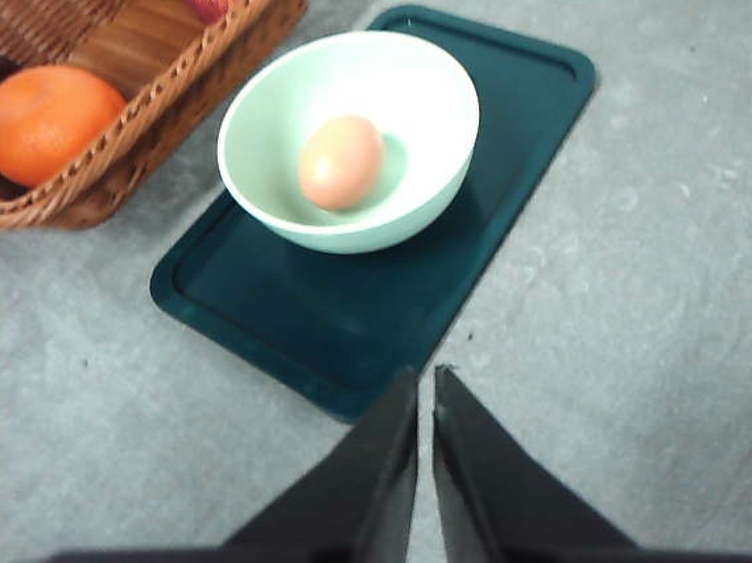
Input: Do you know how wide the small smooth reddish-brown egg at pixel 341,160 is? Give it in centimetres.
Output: 5.5 cm.
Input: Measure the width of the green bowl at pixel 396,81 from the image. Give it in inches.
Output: 5.1 in.
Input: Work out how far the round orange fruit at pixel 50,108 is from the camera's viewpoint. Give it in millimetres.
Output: 327 mm.
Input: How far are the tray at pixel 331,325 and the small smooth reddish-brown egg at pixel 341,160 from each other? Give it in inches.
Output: 3.5 in.
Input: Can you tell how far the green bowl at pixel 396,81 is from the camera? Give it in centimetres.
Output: 33.8 cm.
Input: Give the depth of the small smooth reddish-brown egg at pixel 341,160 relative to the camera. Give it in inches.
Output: 12.6 in.
